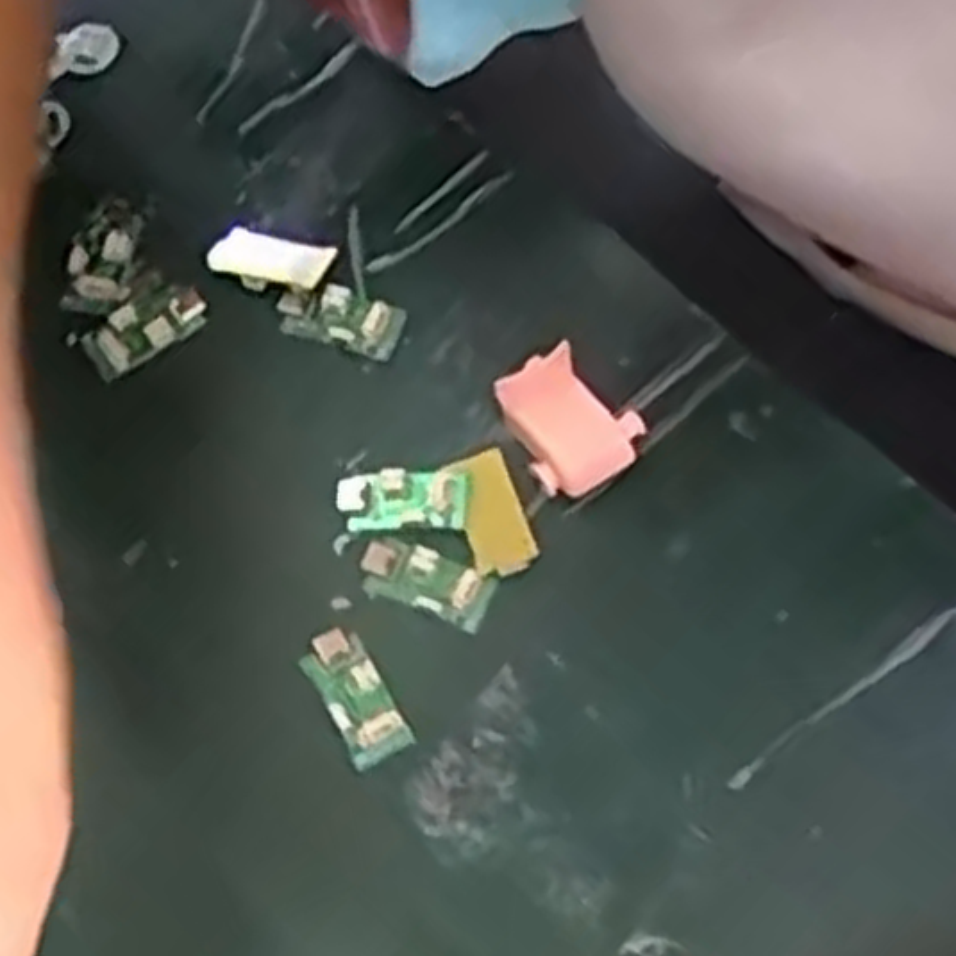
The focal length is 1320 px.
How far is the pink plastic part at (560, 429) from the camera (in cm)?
32.4
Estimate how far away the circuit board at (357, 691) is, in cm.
30.9
